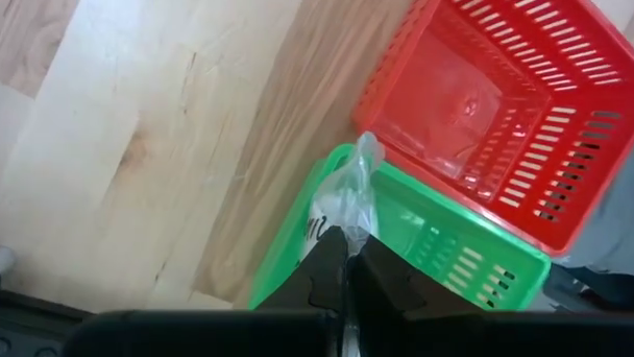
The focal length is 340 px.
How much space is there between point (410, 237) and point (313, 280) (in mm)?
173

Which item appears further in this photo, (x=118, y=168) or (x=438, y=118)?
(x=438, y=118)

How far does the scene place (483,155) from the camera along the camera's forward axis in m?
0.234

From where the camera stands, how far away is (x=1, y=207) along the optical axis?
0.546 feet

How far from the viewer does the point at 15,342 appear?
0.162 meters

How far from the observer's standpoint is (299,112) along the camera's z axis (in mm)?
195

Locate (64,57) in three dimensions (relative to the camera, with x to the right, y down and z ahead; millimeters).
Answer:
(-119, -57, 159)

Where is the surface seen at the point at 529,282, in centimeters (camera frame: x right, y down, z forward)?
(12.2, 6.0, 19.2)

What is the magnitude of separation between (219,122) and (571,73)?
212 millimetres

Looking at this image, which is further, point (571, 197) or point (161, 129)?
point (571, 197)

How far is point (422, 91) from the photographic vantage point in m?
0.210

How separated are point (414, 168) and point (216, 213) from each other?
0.371 ft

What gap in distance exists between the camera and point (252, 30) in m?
0.178

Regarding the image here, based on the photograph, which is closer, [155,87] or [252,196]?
[155,87]

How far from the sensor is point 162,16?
0.544ft

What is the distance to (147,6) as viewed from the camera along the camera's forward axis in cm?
16.3

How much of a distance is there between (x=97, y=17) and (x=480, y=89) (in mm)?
220
